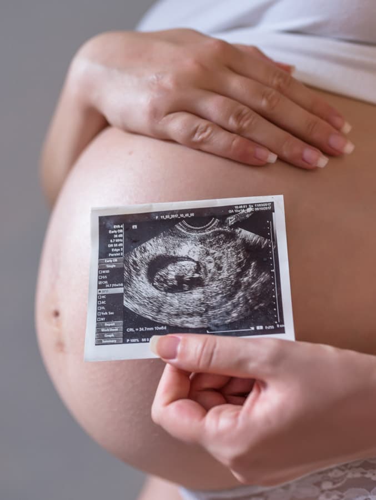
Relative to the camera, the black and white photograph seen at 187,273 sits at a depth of 39.4 cm.
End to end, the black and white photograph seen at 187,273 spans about 10.5 cm.
